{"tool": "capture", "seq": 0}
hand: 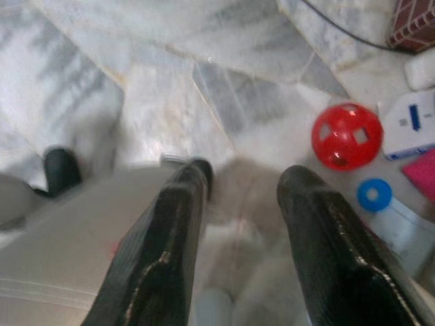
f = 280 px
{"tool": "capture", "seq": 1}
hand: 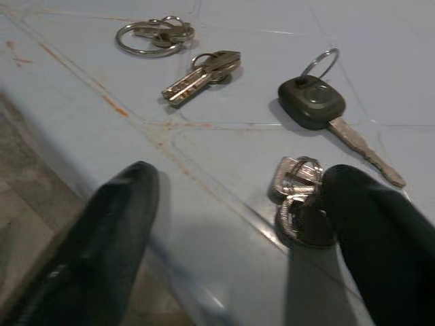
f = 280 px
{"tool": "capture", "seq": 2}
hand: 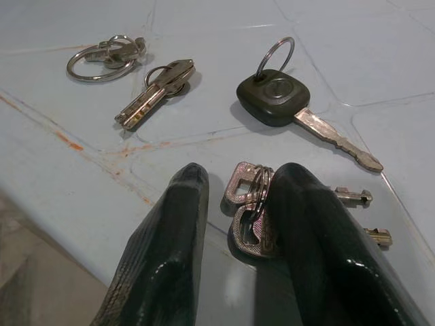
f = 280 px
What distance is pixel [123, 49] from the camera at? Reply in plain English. 16.9 centimeters from the camera.
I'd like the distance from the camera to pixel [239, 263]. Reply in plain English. Approximately 9.5 centimeters.
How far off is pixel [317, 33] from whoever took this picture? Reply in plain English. It's about 20.1 centimeters away.
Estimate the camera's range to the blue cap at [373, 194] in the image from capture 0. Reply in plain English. Close to 63.5 centimeters.
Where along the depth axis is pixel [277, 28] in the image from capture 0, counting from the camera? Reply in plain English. Approximately 62.6 centimeters.
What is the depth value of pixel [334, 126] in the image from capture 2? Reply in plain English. It's 13.4 centimeters away.
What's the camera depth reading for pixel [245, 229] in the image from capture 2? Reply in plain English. About 10.0 centimeters from the camera.
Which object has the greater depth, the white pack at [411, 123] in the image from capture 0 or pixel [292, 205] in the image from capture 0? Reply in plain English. The white pack at [411, 123] in the image from capture 0 is deeper.
